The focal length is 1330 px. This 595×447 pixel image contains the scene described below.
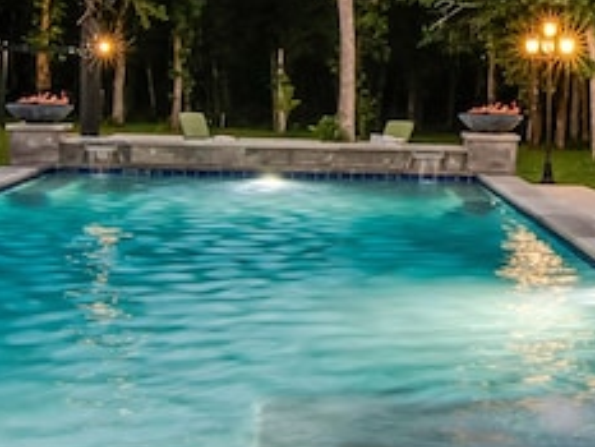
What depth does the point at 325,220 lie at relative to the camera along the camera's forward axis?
16646 mm

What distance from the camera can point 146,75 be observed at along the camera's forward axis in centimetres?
4186

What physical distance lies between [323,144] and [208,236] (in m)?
7.90

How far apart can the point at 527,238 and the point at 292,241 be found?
8.64ft

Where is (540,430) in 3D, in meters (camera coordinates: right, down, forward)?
(1.29, 1.11, 7.35)

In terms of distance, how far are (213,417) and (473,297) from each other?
4309 millimetres

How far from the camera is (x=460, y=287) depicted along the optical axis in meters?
12.0

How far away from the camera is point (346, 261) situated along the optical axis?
526 inches

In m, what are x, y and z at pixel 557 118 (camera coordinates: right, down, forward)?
(6.68, -2.71, 34.92)

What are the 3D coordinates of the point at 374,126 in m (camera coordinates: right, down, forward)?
(2.03, -2.60, 35.83)

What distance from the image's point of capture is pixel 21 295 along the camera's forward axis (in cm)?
1115

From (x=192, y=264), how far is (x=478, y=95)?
91.0 ft

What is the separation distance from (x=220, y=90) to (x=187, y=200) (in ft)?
69.8

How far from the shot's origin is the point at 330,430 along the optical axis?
7281 mm

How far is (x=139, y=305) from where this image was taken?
11.0 m

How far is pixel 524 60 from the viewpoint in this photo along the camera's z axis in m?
29.3

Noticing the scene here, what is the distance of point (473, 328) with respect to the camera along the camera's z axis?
33.3 ft
